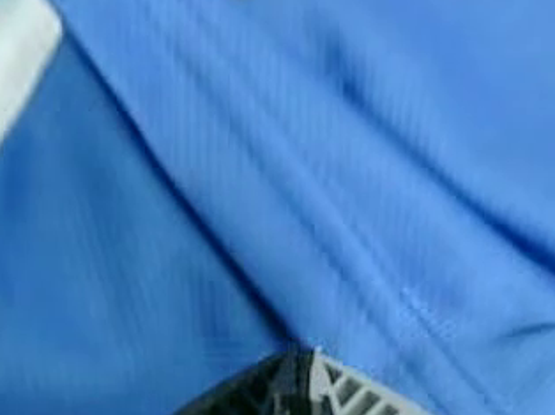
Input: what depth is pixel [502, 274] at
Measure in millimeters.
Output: Approximately 125 millimeters
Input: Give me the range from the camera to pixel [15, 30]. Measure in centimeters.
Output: Approximately 12.7 centimeters
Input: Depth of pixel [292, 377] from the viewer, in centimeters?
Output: Approximately 11.8 centimeters
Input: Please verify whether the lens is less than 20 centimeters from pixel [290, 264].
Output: Yes
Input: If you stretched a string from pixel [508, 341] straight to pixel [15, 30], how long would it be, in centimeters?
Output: Approximately 9.0 centimeters
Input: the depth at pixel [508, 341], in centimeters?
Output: Approximately 12.4 centimeters
